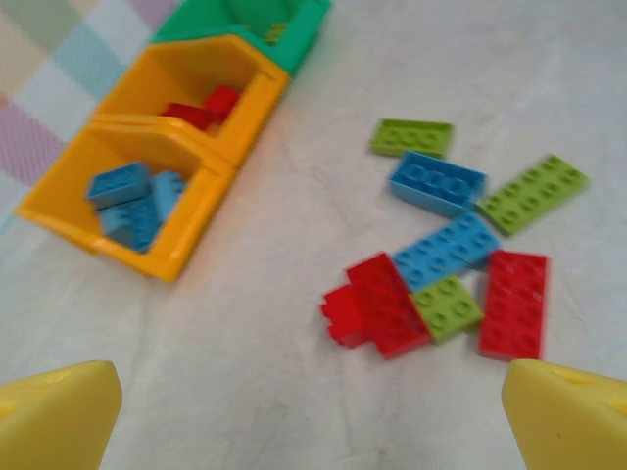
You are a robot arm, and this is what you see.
To crop this photo so the small green brick at x=550, y=183 is cut out but the blue brick at x=436, y=185 stays in, which side should be trimmed: left or right?
A: right
B: left
=> A
To push the blue brick at x=436, y=185 toward the small green brick at x=550, y=183, which side of the blue brick at x=436, y=185 does my hand go on, left or right, from the camera's view?
A: right
B: left
=> B
